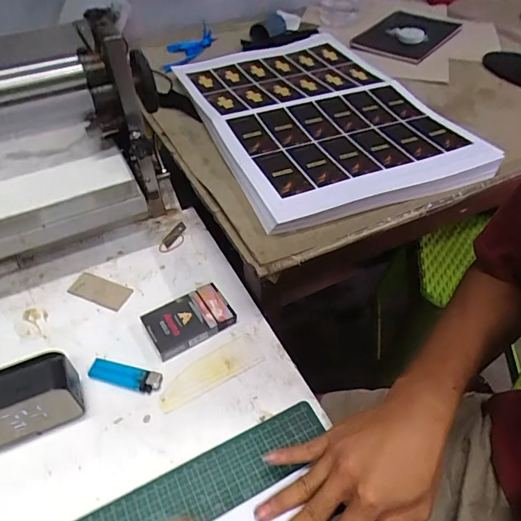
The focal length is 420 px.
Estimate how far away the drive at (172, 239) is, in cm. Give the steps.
Edges: (185, 225), (159, 251)
True span ≈ 5.4 cm
Apparent span = √((185 - 159)² + (251 - 225)²) = 37 px
Depth = focal length · true span / apparent span = 420 · 5.4 / 37 = 61.3 cm
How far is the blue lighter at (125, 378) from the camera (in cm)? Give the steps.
Edges: (89, 368), (160, 386)
True span ≈ 8.0 cm
Apparent span = √((160 - 89)² + (386 - 368)²) = 73 px
Depth = focal length · true span / apparent span = 420 · 8.0 / 73 = 46.0 cm
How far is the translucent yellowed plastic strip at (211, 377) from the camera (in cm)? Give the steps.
Edges: (159, 401), (257, 347)
True span ≈ 12.4 cm
Apparent span = √((257 - 159)² + (401 - 347)²) = 112 px
Depth = focal length · true span / apparent span = 420 · 12.4 / 112 = 46.5 cm
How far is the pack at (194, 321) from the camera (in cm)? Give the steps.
Edges: (151, 340), (226, 300)
True span ≈ 10.2 cm
Apparent span = √((226 - 151)² + (340 - 300)²) = 85 px
Depth = focal length · true span / apparent span = 420 · 10.2 / 85 = 50.4 cm
